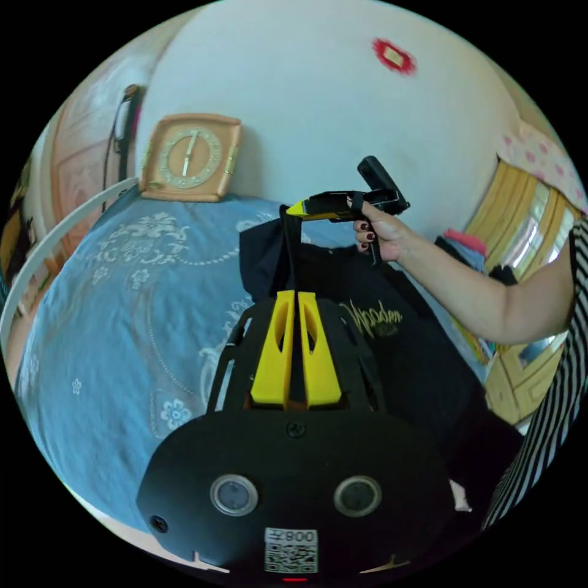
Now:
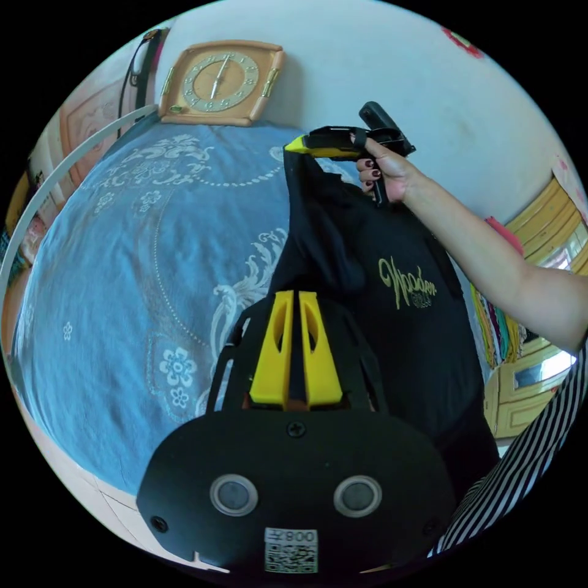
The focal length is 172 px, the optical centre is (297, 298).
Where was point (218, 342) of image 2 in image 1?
[207, 392]
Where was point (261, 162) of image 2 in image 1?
[230, 238]
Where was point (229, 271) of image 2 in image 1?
[211, 337]
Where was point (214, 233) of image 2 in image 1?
[195, 307]
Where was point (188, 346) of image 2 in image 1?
[183, 397]
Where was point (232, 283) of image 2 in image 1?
[214, 346]
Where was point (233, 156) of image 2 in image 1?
[206, 234]
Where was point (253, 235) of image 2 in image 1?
[227, 305]
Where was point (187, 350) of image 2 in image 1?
[182, 400]
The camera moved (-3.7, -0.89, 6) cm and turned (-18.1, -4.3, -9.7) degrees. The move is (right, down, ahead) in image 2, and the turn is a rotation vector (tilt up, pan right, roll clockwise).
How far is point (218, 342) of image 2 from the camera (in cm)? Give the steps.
Same point in image 1: (207, 392)
Lens distortion: too large to triangulate
Estimated depth ≈ 19.0 cm
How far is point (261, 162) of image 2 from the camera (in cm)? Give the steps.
Same point in image 1: (230, 238)
Lens distortion: too large to triangulate
Estimated depth ≈ 36.4 cm
